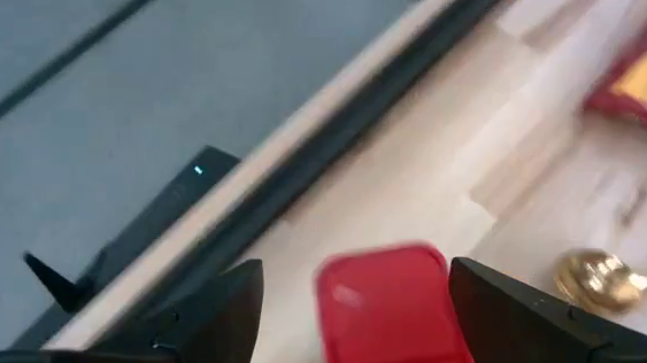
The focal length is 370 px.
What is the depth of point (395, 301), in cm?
12.5
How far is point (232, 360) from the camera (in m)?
0.080
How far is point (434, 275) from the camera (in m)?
0.127
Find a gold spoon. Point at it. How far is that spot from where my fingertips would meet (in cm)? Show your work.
Where the fingertips would meet: pixel (363, 275), depth ≈ 11.0 cm
Gold spoon: pixel (602, 279), depth ≈ 18.1 cm
Forward = object depth - fingertip depth = 18.1 - 11.0 = 7.1 cm
Right of the fingertips ≈ 12.4 cm
Down from the fingertips ≈ 1.5 cm
Distance = sqrt(forward^2 + right^2 + down^2) = sqrt(7.1^2 + 12.4^2 + 1.5^2) = 14.4 cm
